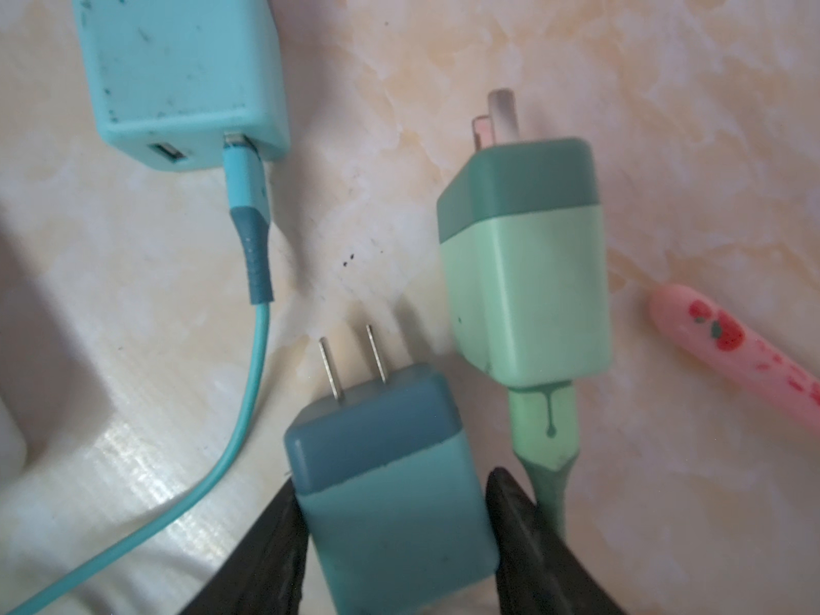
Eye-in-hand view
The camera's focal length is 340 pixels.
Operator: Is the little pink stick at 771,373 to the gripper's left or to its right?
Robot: right
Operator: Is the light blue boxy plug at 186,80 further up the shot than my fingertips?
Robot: yes
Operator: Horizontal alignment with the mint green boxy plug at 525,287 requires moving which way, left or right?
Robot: right
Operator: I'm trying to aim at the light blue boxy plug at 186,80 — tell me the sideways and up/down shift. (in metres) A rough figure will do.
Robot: left by 0.05 m, then up by 0.09 m
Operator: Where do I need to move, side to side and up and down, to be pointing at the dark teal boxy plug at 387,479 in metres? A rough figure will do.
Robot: left by 0.00 m, then up by 0.02 m
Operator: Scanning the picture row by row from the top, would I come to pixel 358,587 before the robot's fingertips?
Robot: no
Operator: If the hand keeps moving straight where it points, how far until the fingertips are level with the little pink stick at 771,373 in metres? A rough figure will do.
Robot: 0.02 m
